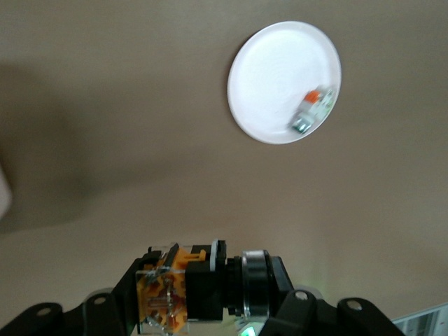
Q: Which sits further from the lens, the pink plate at <273, 77> or the orange switch at <189, 290>? Answer in a sentence.
A: That would be the pink plate.
Q: need width of the pink plate at <273, 77>
Measure in millimetres. Tell me briefly.
A: Around 189 millimetres, I'd say.
